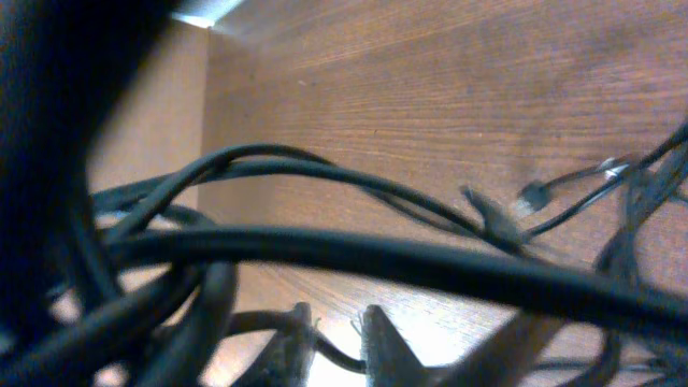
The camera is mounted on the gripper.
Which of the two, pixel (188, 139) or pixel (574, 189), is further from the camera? pixel (188, 139)
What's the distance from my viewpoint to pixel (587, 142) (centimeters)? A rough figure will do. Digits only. 20
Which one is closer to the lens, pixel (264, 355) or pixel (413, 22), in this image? pixel (264, 355)
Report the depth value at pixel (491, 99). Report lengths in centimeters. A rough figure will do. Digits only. 24
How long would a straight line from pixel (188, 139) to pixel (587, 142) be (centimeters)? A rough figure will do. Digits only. 70
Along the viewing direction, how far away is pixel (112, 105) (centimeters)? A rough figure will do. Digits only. 63
